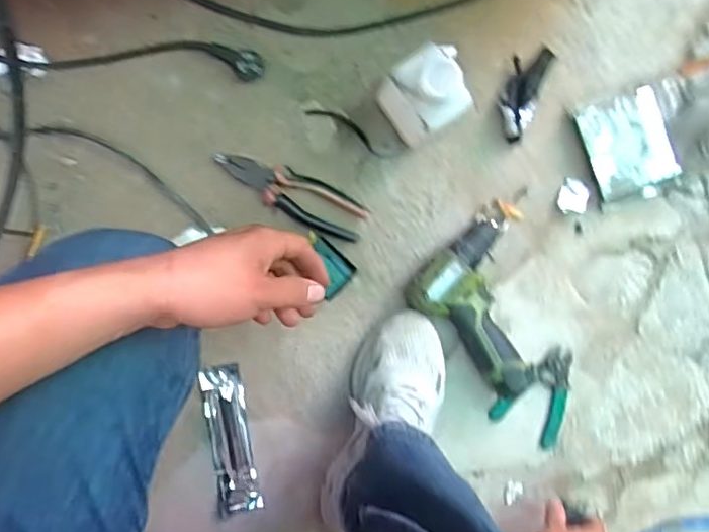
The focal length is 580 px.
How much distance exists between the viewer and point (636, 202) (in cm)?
75.7

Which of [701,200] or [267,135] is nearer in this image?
[267,135]

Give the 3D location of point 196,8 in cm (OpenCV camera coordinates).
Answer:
(-18.5, -30.2, 67.7)

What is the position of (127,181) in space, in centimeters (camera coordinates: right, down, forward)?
(-26.3, -9.8, 66.8)

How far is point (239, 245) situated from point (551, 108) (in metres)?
0.523

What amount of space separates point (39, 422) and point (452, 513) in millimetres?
306

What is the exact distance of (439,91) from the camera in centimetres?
58.1

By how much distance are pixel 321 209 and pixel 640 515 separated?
579 millimetres

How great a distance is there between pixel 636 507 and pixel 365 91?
0.645 metres

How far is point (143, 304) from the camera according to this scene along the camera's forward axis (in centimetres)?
34.9

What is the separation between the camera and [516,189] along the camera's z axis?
0.730 metres

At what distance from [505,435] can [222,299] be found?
1.644ft

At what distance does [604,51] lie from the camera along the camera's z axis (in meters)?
0.759

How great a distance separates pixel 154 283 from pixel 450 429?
1.601ft

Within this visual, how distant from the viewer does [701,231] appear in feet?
2.534

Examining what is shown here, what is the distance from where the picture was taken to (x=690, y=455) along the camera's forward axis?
0.772 m

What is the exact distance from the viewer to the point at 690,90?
75.6 cm

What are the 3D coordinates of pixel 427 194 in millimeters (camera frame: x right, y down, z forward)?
(92, -90, 732)

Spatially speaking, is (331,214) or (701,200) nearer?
(331,214)

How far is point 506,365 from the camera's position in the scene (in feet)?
2.270
